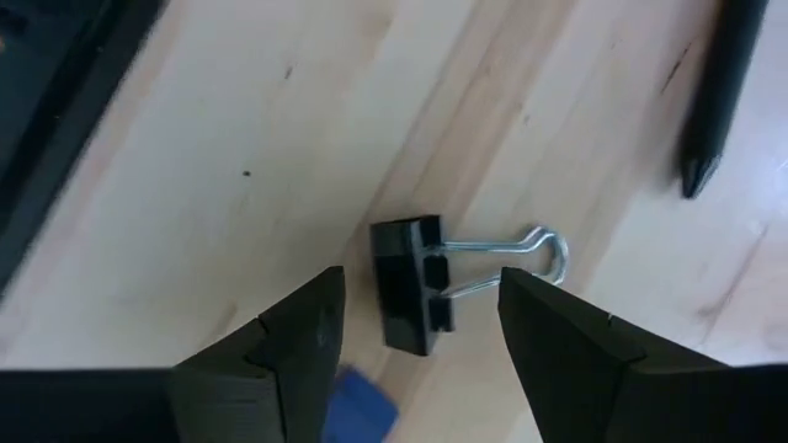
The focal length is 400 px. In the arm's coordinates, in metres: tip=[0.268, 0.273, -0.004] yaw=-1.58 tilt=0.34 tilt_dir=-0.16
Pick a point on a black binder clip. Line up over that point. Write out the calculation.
Black binder clip: at (416, 297)
Where the gripper would land: (430, 285)
Gap right in the image ≈ -0.005 m
Gap up in the image ≈ -0.002 m
Image right, in the arm's axes = (cos(yaw), sin(yaw)) = (cos(-1.58), sin(-1.58)) = (-0.009, -1.000)
Image up, in the arm's axes = (-sin(yaw), cos(yaw)) = (1.000, -0.009)
Move = gap right × image right + gap up × image up = -0.005 × (-0.009, -1.000) + (-0.002) × (1.000, -0.009) = (-0.002, 0.005) m
New position = tip + move = (0.268, 0.273) + (-0.002, 0.005) = (0.266, 0.278) m
Distance to move = √((-0.002)² + 0.005²) = 0.005 m
Lined up before the move (within 0.02 m)? 0.005 < 0.02, so yes
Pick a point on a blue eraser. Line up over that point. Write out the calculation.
Blue eraser: at (362, 414)
Where the gripper would land: (430, 285)
Gap right in the image ≈ -0.019 m
Gap up in the image ≈ -0.035 m
Image right, in the arm's axes = (cos(yaw), sin(yaw)) = (cos(-1.58), sin(-1.58)) = (-0.009, -1.000)
Image up, in the arm's axes = (-sin(yaw), cos(yaw)) = (1.000, -0.009)
Move = gap right × image right + gap up × image up = -0.019 × (-0.009, -1.000) + (-0.035) × (1.000, -0.009) = (-0.035, 0.019) m
New position = tip + move = (0.268, 0.273) + (-0.035, 0.019) = (0.233, 0.292) m
Distance to move = √((-0.035)² + 0.019²) = 0.040 m
Lined up before the move (within 0.02 m)? 0.040 ≥ 0.02, so no
